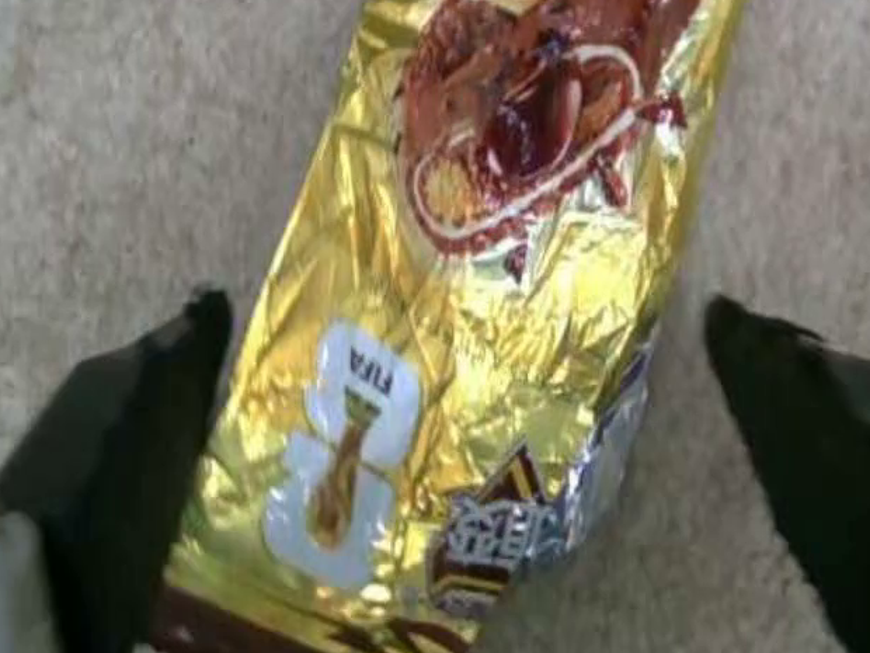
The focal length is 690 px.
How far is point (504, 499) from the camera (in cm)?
11.2
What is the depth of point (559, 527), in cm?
11.4
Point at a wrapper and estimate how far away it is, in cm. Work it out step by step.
Pixel: (474, 287)
Endpoints: (301, 185), (662, 311)
Size in pixels = √((662 - 301)² + (311 - 185)²) = 382 px
Actual size ≈ 6.5 cm
Distance = focal length · actual size / size in pixels = 690 · 6.5 / 382 = 11.7 cm
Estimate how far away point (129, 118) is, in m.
0.142
